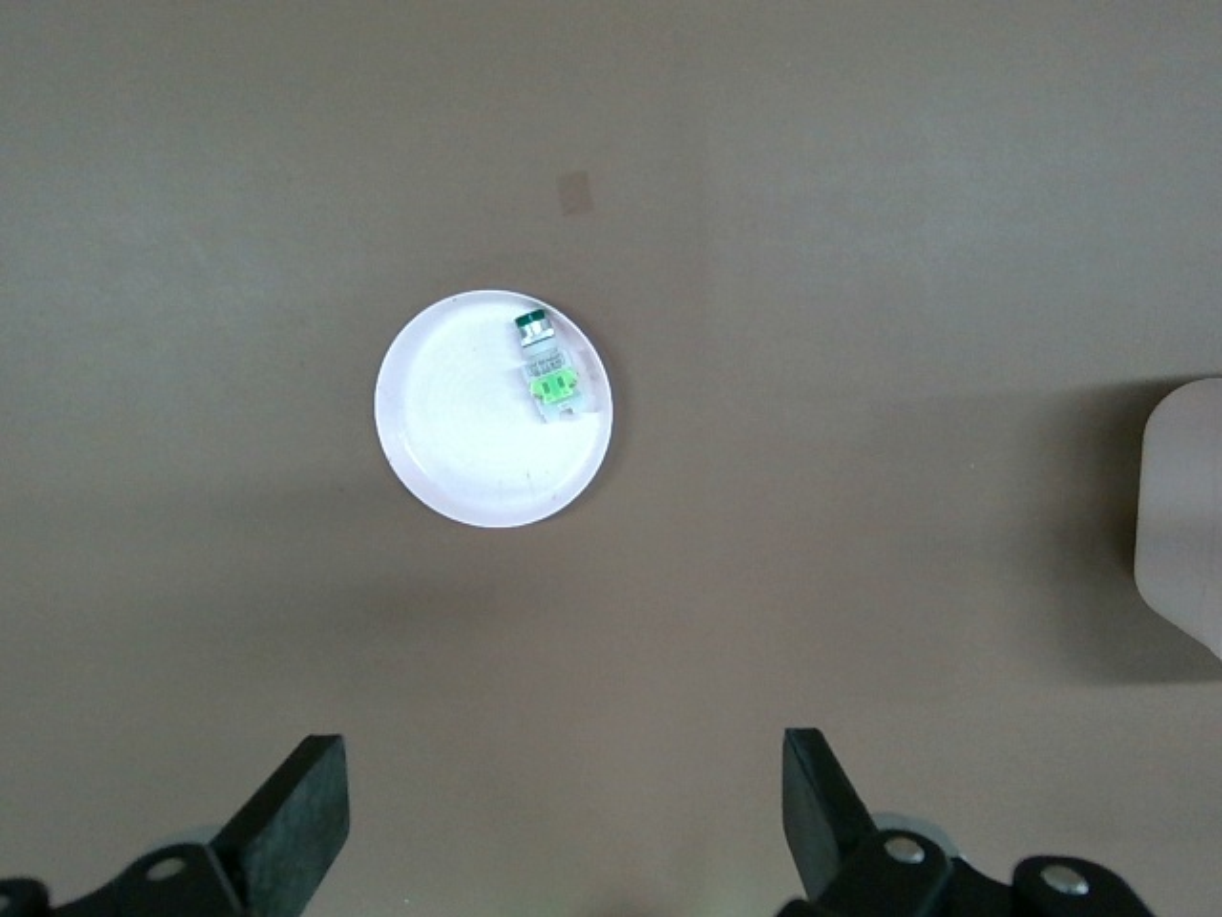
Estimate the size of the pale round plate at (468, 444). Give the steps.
True size ≈ 18.6 cm
Edges: (375, 408), (611, 408)
Apparent size = 611 − 375 = 236 px
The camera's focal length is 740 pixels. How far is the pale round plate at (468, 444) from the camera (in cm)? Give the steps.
Distance from the camera = focal length × true size / apparent size = 740 × 18.6 / 236 = 58.3 cm
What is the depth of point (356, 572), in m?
0.619
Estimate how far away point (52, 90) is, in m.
0.556
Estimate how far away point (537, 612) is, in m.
0.622
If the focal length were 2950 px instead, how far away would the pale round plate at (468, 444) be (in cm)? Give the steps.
Distance from the camera = focal length × true size / apparent size = 2950 × 18.6 / 236 = 232.5 cm
